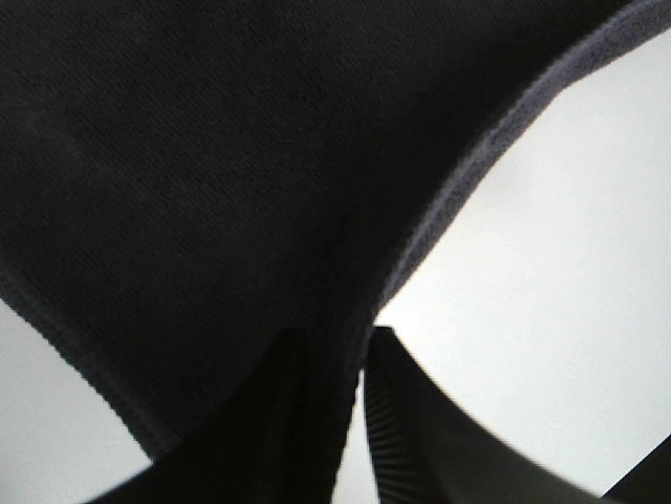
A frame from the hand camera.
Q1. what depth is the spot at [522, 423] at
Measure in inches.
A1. Somewhere near 8.8 inches.

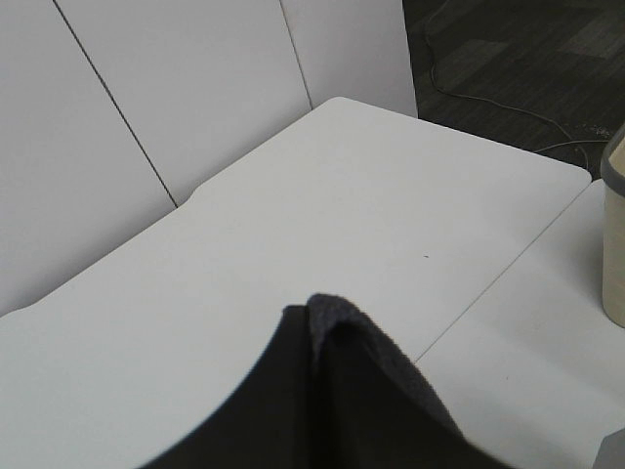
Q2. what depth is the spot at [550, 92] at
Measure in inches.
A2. Somewhere near 87.2 inches.

